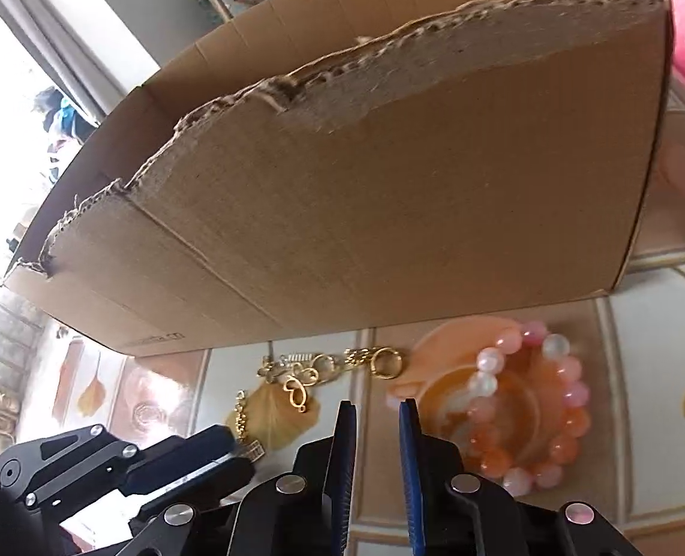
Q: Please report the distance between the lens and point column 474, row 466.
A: 0.098 m
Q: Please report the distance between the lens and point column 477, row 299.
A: 0.122 m
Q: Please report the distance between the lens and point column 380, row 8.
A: 0.181 m
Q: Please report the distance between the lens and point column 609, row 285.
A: 0.104 m
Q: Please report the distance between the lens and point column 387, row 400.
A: 0.127 m
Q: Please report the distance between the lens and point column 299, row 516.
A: 0.068 m
